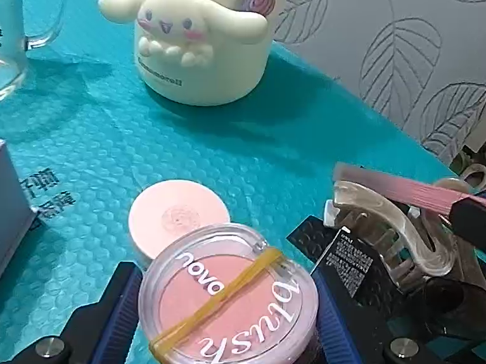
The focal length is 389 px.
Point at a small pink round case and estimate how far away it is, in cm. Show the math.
Location: (180, 218)
Edge pixels: (129, 232), (213, 193)
Size in pixels = sqrt((213 - 129)^2 + (232 - 193)^2) = 93 px
Actual size: about 4.7 cm
Depth = focal length * actual size / size in pixels = 389 * 4.7 / 93 = 19.7 cm
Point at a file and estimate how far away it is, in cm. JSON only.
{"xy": [414, 191], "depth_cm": 17.6}
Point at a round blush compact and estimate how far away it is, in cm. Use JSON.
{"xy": [227, 305], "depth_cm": 10.6}
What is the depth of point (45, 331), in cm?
16.0
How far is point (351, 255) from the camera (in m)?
0.19
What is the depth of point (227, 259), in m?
0.12
